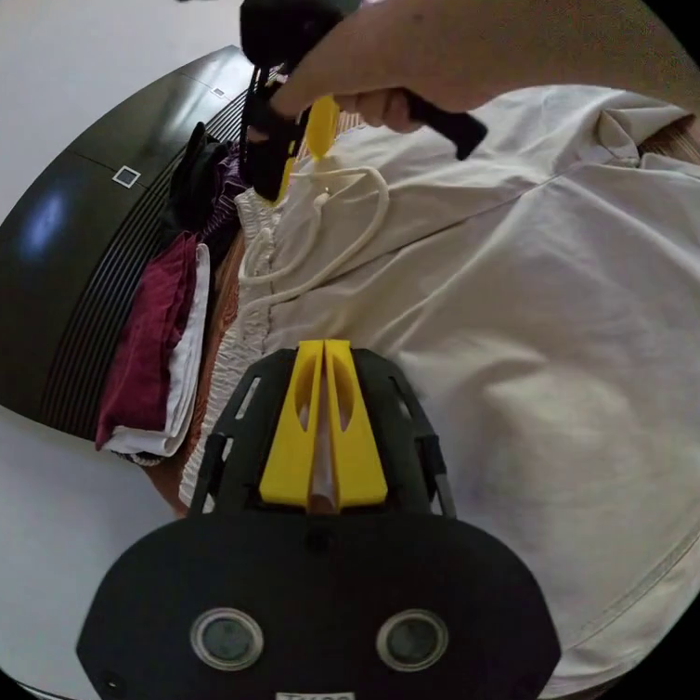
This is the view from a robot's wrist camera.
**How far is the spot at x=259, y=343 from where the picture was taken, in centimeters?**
33.6

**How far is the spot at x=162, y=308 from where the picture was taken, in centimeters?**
42.1

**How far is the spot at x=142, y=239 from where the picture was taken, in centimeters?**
85.4

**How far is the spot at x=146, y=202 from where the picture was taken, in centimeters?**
85.0

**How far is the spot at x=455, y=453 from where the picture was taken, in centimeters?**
17.5

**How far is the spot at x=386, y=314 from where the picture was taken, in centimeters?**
25.5

